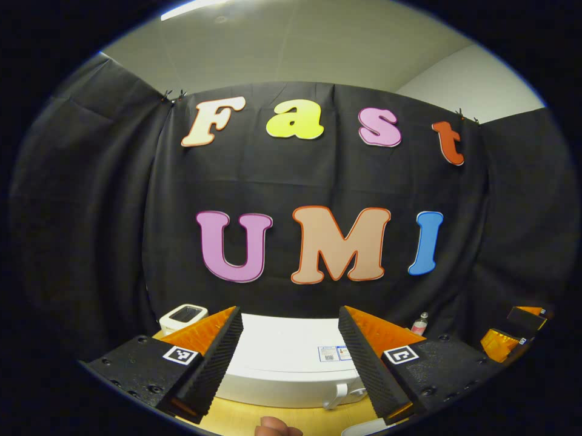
Q1. I'd like the distance from the camera to the point at (278, 133).
Options: 45.2 cm | 69.6 cm
A1. 69.6 cm

Q2. Report the depth value at the point at (153, 165).
Options: 23.6 cm | 121.9 cm | 70.5 cm | 40.8 cm
A2. 70.5 cm

Q3. Measure the straight-line distance from the point at (185, 337) to the point at (353, 274).
Options: 63.8 cm | 135.5 cm
A3. 63.8 cm

Q4. Is the point at (410, 304) more remote from the camera than the point at (185, 337)?
Options: Yes | No
A4. Yes

Q5. Tell me how far it is between the point at (153, 165) and the point at (300, 336).
Options: 34.4 cm | 57.4 cm | 95.5 cm | 20.7 cm
A5. 95.5 cm

Q6. Depth to the point at (300, 336), please.
Options: 58.4 cm | 24.8 cm | 38.1 cm | 16.2 cm
A6. 38.1 cm

